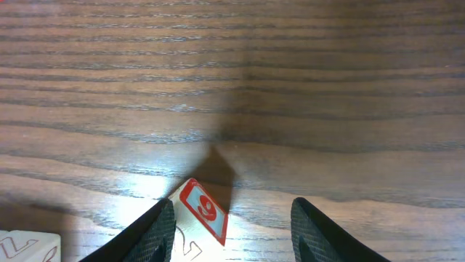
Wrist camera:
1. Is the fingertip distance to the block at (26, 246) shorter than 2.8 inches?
No.
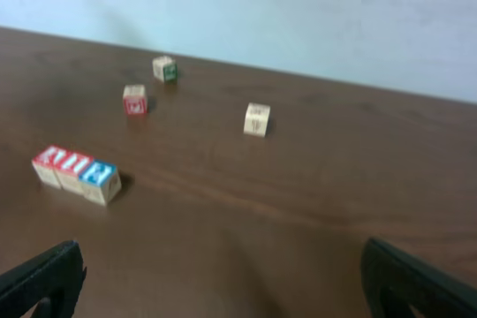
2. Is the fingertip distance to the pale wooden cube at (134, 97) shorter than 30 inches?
Yes.
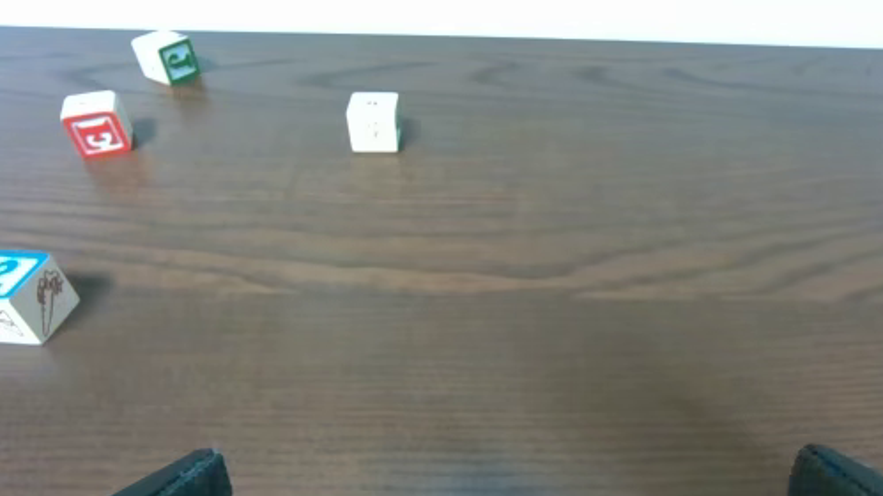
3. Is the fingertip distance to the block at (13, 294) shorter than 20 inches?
Yes.
